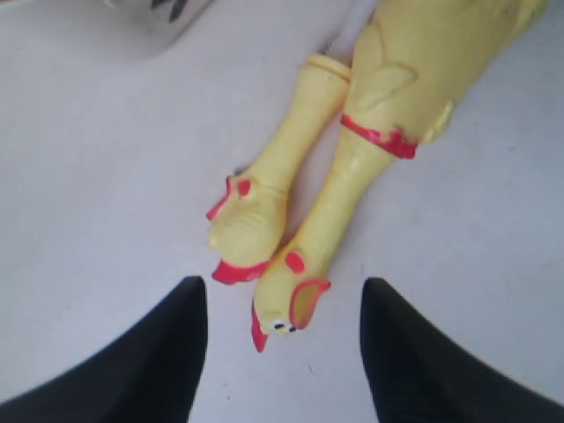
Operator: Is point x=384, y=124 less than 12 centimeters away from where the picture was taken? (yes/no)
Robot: No
